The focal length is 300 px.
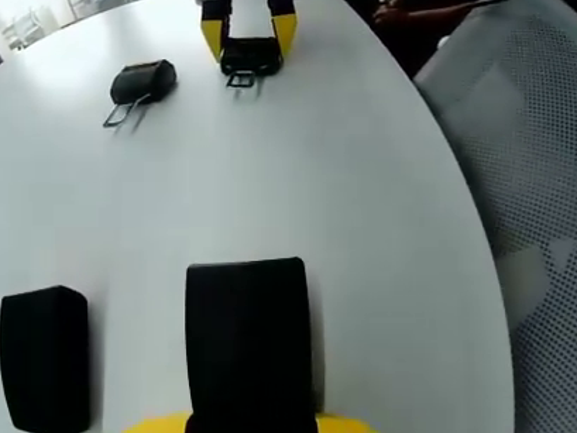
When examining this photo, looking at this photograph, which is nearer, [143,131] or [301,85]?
[143,131]

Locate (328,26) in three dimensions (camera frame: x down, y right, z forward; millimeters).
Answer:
(-263, 62, 347)

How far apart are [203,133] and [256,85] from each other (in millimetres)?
76

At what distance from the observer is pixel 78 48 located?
361 mm

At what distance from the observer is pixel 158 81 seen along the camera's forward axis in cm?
22.8

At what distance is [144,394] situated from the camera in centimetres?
11.9

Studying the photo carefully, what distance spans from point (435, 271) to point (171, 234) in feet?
0.53

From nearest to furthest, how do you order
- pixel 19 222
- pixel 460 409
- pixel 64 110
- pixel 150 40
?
pixel 460 409, pixel 19 222, pixel 64 110, pixel 150 40

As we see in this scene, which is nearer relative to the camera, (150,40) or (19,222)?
(19,222)

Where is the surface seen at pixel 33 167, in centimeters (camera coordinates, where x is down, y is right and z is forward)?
(-6.1, -23.6, 20.5)

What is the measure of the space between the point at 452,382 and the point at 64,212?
281 millimetres

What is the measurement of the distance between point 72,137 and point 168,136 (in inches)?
4.27

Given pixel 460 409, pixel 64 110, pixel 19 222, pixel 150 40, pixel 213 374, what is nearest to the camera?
pixel 213 374

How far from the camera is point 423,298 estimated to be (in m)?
0.15

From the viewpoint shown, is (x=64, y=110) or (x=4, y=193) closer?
(x=4, y=193)

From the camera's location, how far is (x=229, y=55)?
9.67 inches

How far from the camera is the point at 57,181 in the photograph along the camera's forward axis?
193 millimetres

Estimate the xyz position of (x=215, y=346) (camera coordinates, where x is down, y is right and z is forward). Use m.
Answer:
(0.045, -0.025, 0.094)

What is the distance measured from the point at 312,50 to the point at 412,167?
0.609 ft

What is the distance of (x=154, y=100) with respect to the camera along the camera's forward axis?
24.0 centimetres

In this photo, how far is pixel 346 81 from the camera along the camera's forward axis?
0.868 feet

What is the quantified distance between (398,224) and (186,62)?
0.27 meters

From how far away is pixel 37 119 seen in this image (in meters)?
0.25
